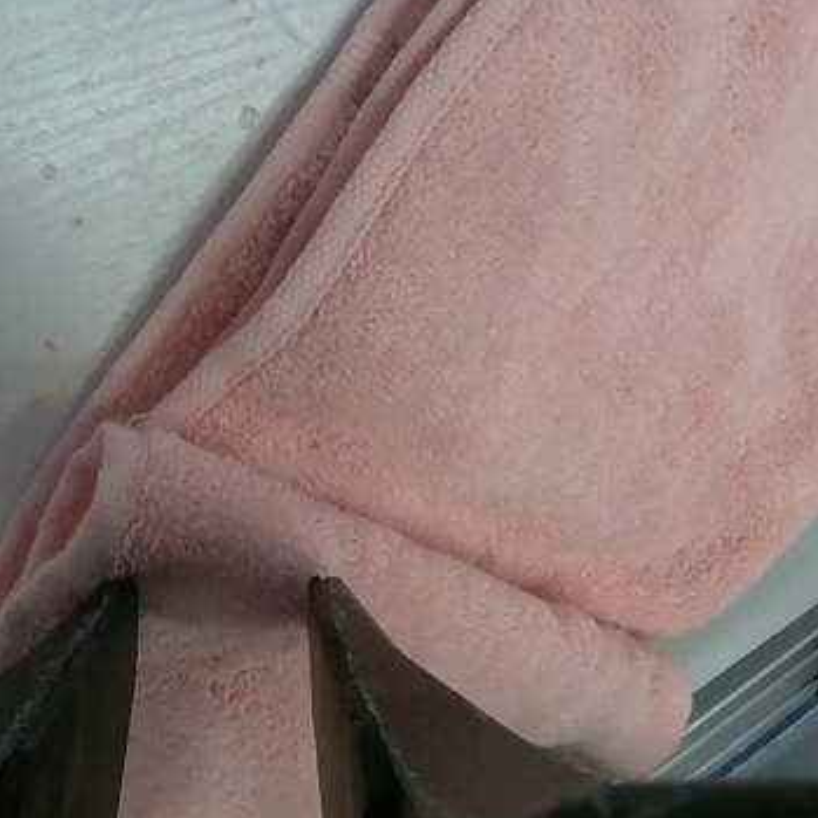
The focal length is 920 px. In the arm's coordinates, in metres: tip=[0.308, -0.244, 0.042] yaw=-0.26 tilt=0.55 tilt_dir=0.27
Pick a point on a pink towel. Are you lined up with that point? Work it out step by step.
Pink towel: pixel (622, 228)
Spot straight below the gripper: (219, 576)
Offset right in the image ≈ 0.093 m
Offset up in the image ≈ 0.040 m
Image right, in the arm's axes = (cos(yaw), sin(yaw)) = (cos(-0.26), sin(-0.26)) = (0.966, -0.257)
Image up, in the arm's axes = (-sin(yaw), cos(yaw)) = (0.257, 0.966)
Move = offset right * image right + offset up * image up = 0.093 * (0.966, -0.257) + 0.040 * (0.257, 0.966) = (0.100, 0.015) m
Target = tip + move = (0.308, -0.244) + (0.100, 0.015) = (0.408, -0.229) m
Length of the move = sqrt(0.100^2 + 0.015^2) = 0.101 m
Lined up (within 0.02 m)? 0.101 >= 0.02, so no
